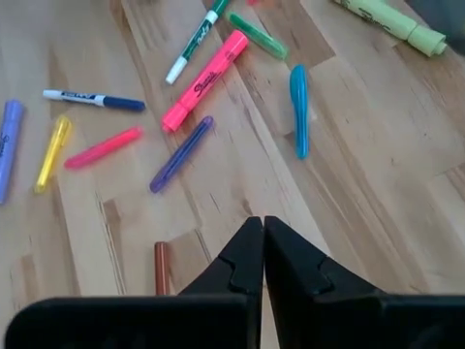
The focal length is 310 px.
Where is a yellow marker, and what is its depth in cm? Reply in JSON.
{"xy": [62, 124], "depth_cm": 34.3}
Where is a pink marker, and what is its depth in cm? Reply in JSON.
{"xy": [236, 42], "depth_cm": 30.6}
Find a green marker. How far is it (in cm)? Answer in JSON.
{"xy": [213, 14], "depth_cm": 33.0}
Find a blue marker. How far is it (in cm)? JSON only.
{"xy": [99, 100], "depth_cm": 33.5}
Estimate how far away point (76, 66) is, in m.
0.373
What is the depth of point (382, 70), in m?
0.277
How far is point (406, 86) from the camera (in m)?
0.267
